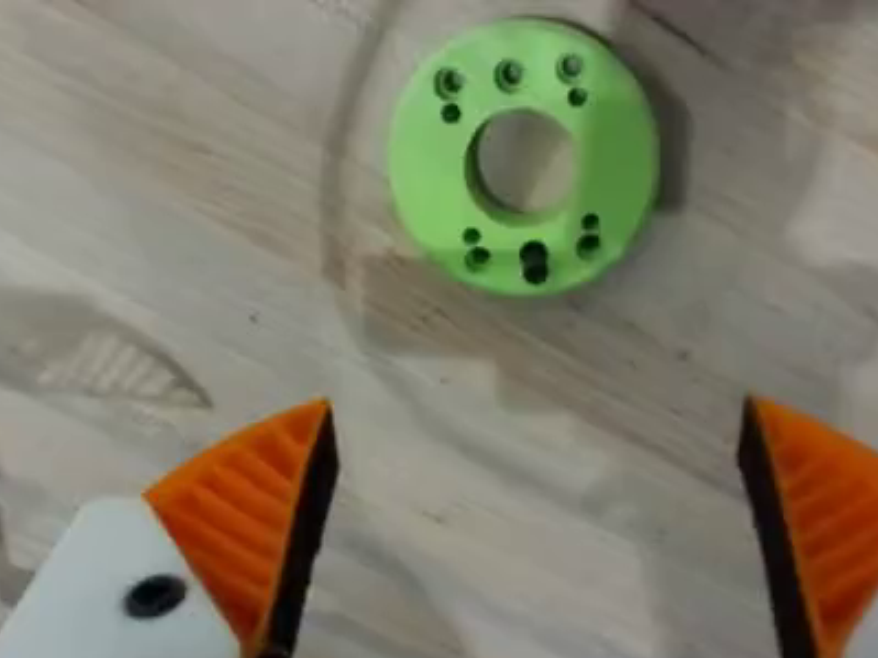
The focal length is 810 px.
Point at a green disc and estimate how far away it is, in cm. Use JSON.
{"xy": [522, 64], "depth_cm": 24.6}
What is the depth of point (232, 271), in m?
0.301
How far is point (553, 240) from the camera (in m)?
0.267
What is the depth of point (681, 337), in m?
0.301
